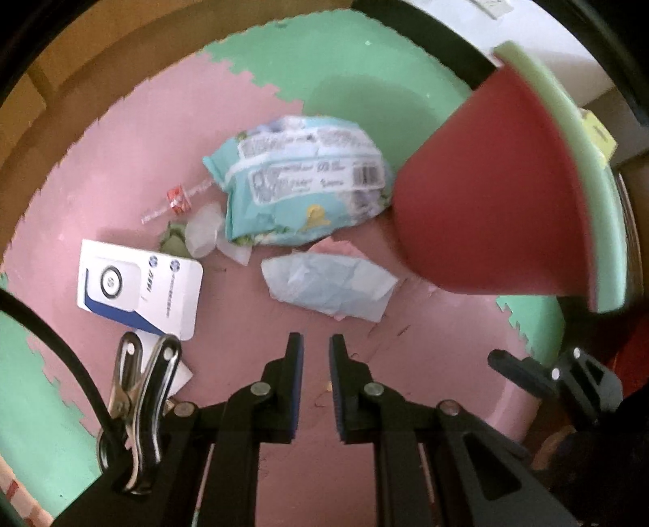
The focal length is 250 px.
* **distance from the surface at (324, 417) to the surface at (199, 420):** 231mm.
* **distance camera to the surface at (324, 417):** 257mm.
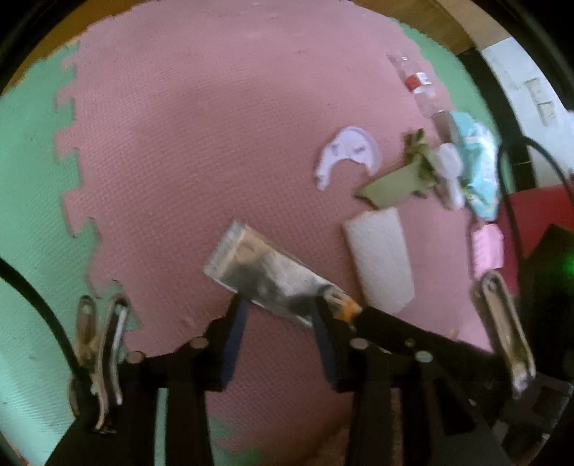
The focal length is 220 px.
* **distance from the surface at (188, 281) to the surface at (419, 98):** 344mm.
* **distance camera to the surface at (310, 406):** 149mm.
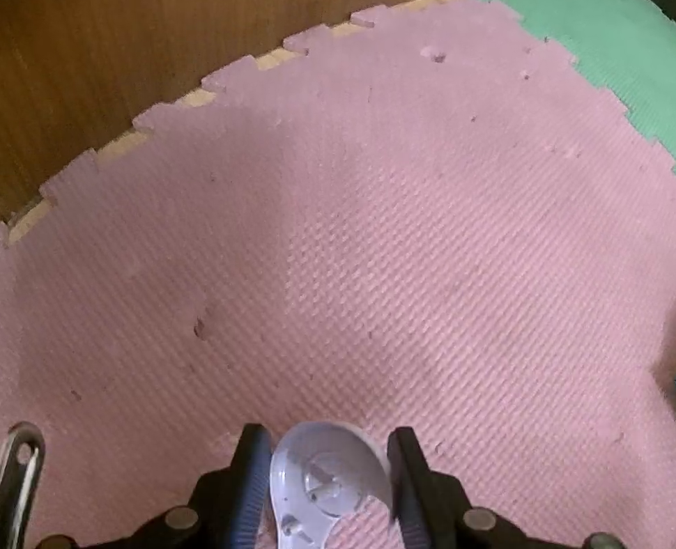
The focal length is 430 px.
* **distance from the surface at (605, 250) to the surface at (302, 170):** 162mm.
* **distance camera to the surface at (550, 108):** 237mm.
